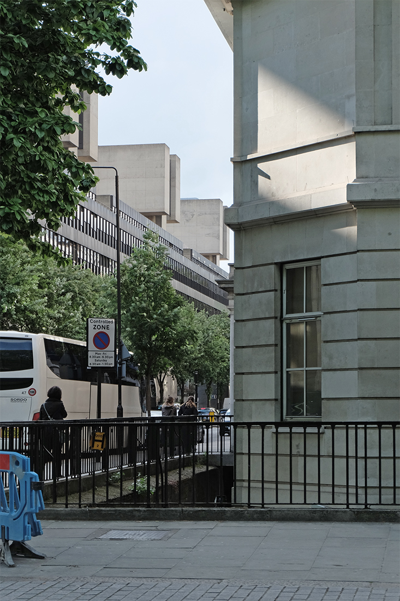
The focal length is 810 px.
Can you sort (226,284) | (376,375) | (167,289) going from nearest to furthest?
(376,375) < (226,284) < (167,289)

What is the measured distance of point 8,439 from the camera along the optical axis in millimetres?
11289

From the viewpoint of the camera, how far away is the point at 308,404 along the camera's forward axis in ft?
40.0

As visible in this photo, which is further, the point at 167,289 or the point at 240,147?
the point at 167,289

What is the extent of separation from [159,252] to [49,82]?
30.3 meters

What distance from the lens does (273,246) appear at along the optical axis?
12.6 meters

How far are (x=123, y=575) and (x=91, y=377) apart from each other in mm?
23017

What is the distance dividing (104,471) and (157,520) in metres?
3.91

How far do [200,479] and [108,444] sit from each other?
22.9 ft

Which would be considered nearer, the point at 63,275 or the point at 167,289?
the point at 167,289

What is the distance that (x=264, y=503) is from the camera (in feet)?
32.7

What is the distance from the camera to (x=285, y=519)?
9.46 meters

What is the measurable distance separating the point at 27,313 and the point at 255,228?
29.6 m

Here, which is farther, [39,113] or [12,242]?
[12,242]

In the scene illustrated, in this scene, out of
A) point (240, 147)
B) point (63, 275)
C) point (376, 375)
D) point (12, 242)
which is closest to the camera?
point (376, 375)

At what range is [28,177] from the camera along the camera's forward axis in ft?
44.5

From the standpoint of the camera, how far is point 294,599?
6.00 m

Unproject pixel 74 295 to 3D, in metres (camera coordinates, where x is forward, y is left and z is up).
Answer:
(52.00, 8.06, 0.33)

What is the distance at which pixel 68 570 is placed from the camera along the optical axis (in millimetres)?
7109

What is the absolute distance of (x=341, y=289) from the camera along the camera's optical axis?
456 inches

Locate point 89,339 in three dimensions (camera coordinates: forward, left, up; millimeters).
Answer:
(17578, 2405, -835)

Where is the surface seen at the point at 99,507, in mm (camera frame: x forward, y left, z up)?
(10117, 1262, -2581)

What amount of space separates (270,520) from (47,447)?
3.54m
